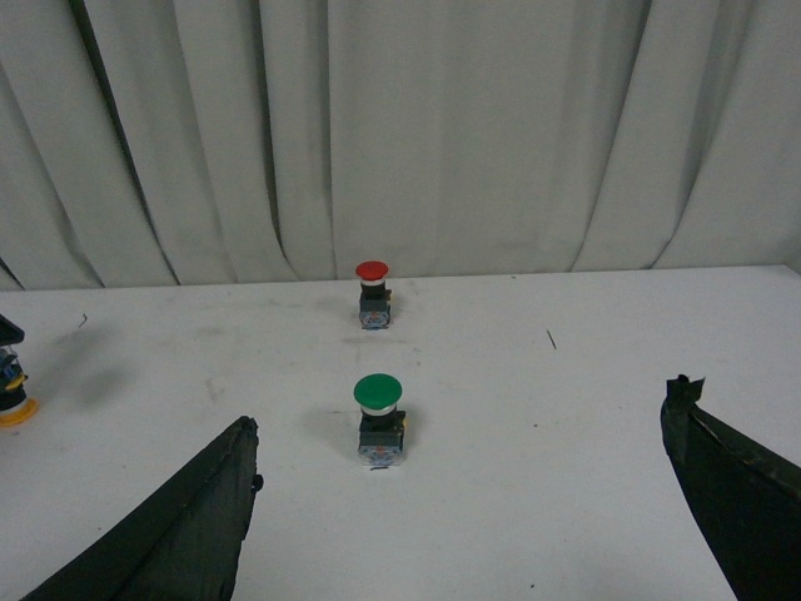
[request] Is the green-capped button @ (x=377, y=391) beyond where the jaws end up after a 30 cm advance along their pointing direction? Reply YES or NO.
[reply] NO
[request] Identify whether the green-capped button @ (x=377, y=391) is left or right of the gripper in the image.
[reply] Left for the green-capped button @ (x=377, y=391).
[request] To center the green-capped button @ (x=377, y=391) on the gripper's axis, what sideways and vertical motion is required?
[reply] You'd move 2.8 cm left and 18.4 cm down.
